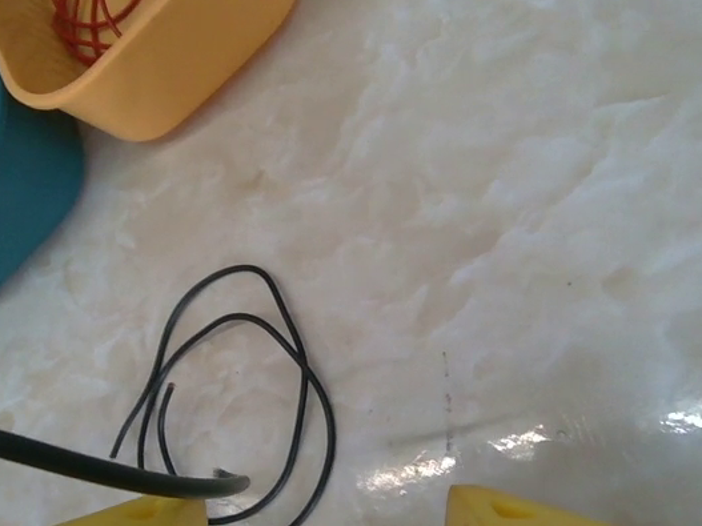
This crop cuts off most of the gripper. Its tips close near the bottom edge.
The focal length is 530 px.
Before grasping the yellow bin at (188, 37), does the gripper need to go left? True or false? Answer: True.
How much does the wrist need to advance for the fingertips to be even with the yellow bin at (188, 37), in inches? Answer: 7.9 in.
